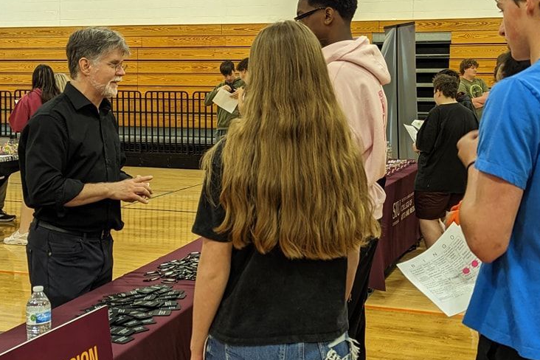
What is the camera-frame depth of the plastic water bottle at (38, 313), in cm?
198.6
